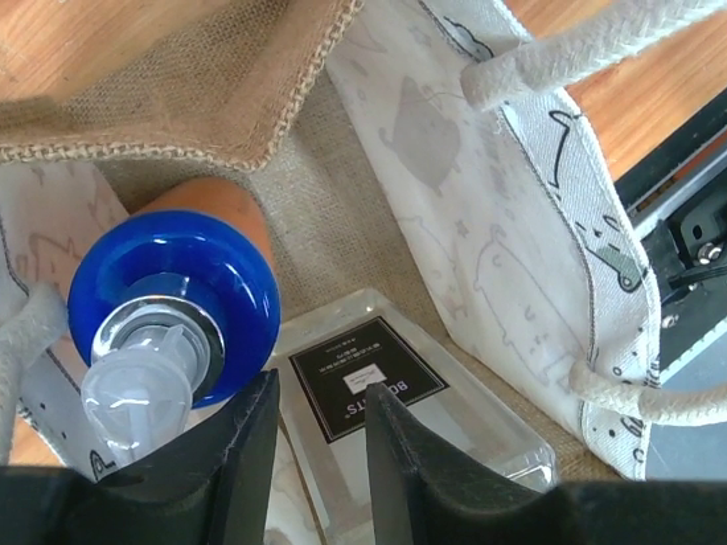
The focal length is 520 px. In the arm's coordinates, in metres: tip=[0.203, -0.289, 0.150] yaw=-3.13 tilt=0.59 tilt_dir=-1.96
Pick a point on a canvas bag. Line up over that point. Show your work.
Canvas bag: pixel (485, 155)
Where the gripper would land: (258, 273)
Gap right in the picture ≈ 0.065 m
Gap up in the picture ≈ 0.064 m
Picture right, in the arm's axes = (cos(yaw), sin(yaw)) = (cos(-3.13), sin(-3.13)) = (-1.000, -0.012)
Picture up, in the arm's axes = (-sin(yaw), cos(yaw)) = (0.012, -1.000)
Move = gap right × picture right + gap up × picture up = 0.065 × (-1.000, -0.012) + 0.064 × (0.012, -1.000) = (-0.064, -0.065) m
New position = tip + move = (0.203, -0.289) + (-0.064, -0.065) = (0.139, -0.354) m
Distance to move = √((-0.064)² + (-0.065)²) = 0.091 m
Lined up before moving (within 0.02 m)? 0.091 ≥ 0.02, so no
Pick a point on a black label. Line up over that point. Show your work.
Black label: pixel (335, 369)
Where the gripper would land: (258, 273)
Gap right in the picture ≈ 0.026 m
Gap up in the picture ≈ -0.029 m
Picture right, in the arm's axes = (cos(yaw), sin(yaw)) = (cos(-3.13), sin(-3.13)) = (-1.000, -0.012)
Picture up, in the arm's axes = (-sin(yaw), cos(yaw)) = (0.012, -1.000)
Move = gap right × picture right + gap up × picture up = 0.026 × (-1.000, -0.012) + (-0.029) × (0.012, -1.000) = (-0.026, 0.029) m
New position = tip + move = (0.203, -0.289) + (-0.026, 0.029) = (0.177, -0.260) m
Distance to move = √((-0.026)² + 0.029²) = 0.039 m
Lined up before moving (within 0.02 m)? 0.039 ≥ 0.02, so no
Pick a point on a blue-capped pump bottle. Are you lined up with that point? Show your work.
Blue-capped pump bottle: pixel (173, 304)
Where the gripper would land: (258, 273)
Gap right in the picture ≈ -0.039 m
Gap up in the picture ≈ 0.026 m, ignoring height (the point only appears below the landing spot because of the viewpoint)
Picture right, in the arm's axes = (cos(yaw), sin(yaw)) = (cos(-3.13), sin(-3.13)) = (-1.000, -0.012)
Picture up, in the arm's axes = (-sin(yaw), cos(yaw)) = (0.012, -1.000)
Move = gap right × picture right + gap up × picture up = -0.039 × (-1.000, -0.012) + 0.026 × (0.012, -1.000) = (0.039, -0.026) m
New position = tip + move = (0.203, -0.289) + (0.039, -0.026) = (0.242, -0.315) m
Distance to move = √(0.039² + (-0.026)²) = 0.047 m
Lined up (within 0.02 m)? 0.047 ≥ 0.02, so no
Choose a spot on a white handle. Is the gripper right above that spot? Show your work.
White handle: pixel (625, 27)
Where the gripper would land: (258, 273)
Gap right in the picture ≈ 0.041 m
Gap up in the picture ≈ 0.087 m
Picture right, in the arm's axes = (cos(yaw), sin(yaw)) = (cos(-3.13), sin(-3.13)) = (-1.000, -0.012)
Picture up, in the arm's axes = (-sin(yaw), cos(yaw)) = (0.012, -1.000)
Move = gap right × picture right + gap up × picture up = 0.041 × (-1.000, -0.012) + 0.087 × (0.012, -1.000) = (-0.040, -0.087) m
New position = tip + move = (0.203, -0.289) + (-0.040, -0.087) = (0.163, -0.376) m
Distance to move = √((-0.040)² + (-0.087)²) = 0.096 m
Lined up (within 0.02 m)? 0.096 ≥ 0.02, so no
